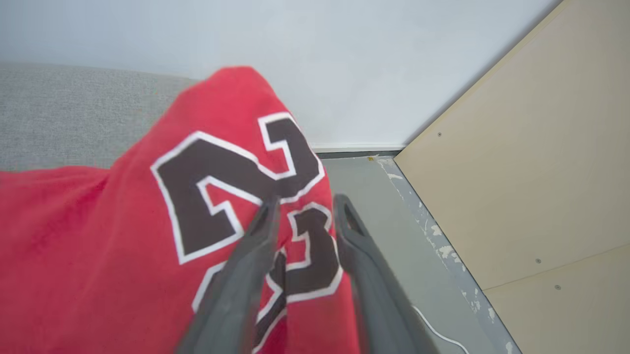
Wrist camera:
distance from camera to the spot at (475, 116)? I need it in cm. A rough figure will do.
75

Who's farther from the camera here, the spot at (325, 105) or the spot at (522, 177)?
spot at (522, 177)

need distance the spot at (522, 177) to the spot at (300, 102)
I need it in cm. A rough figure will do.
66

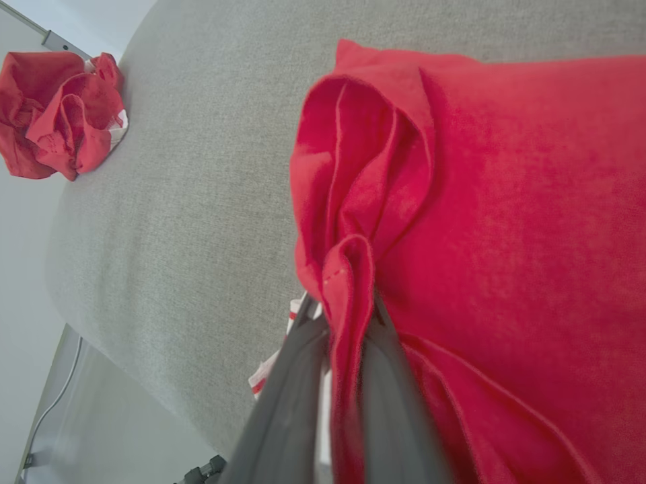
distance from camera to the spot at (197, 39)? I need it in cm. A rough figure will do.
32

Who's farther from the camera here, the spot at (19, 129) or the spot at (90, 364)?
spot at (90, 364)

need distance the spot at (90, 364) to the spot at (19, 129)
I need it in cm. A rough figure will do.
91

